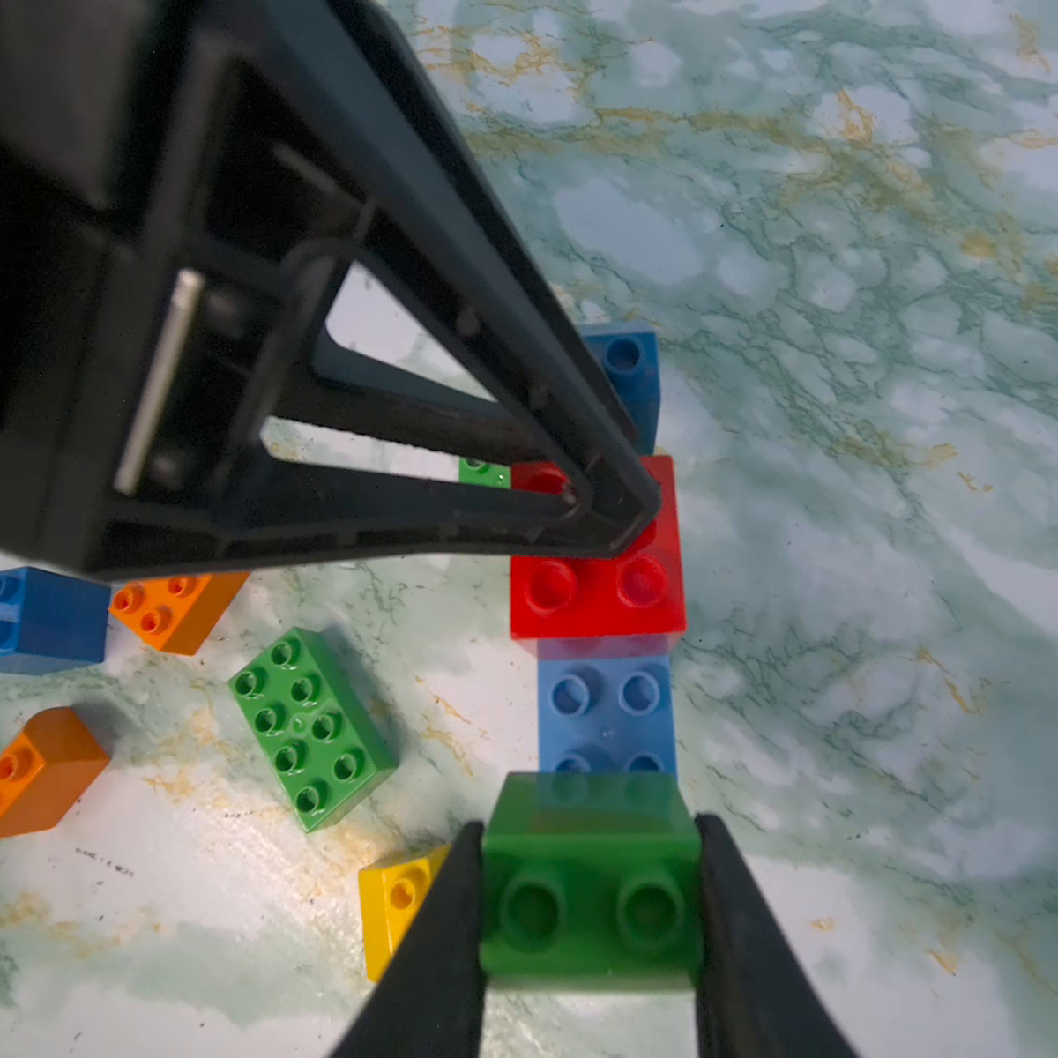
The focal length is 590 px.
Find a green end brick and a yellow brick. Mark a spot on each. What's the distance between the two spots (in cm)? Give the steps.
Green end brick: pixel (301, 707), depth ~ 21.7 cm
Yellow brick: pixel (395, 887), depth ~ 18.7 cm
Offset in the image plane ~ 6.2 cm
Depth offset = 21.7 - 18.7 = 3.0 cm
Total distance = sqrt(offset in the image plane**2 + depth offset**2) = sqrt(6.2**2 + 3.0**2) = 6.9 cm
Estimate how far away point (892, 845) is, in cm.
20.3
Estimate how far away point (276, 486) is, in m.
0.082
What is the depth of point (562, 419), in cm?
8.5
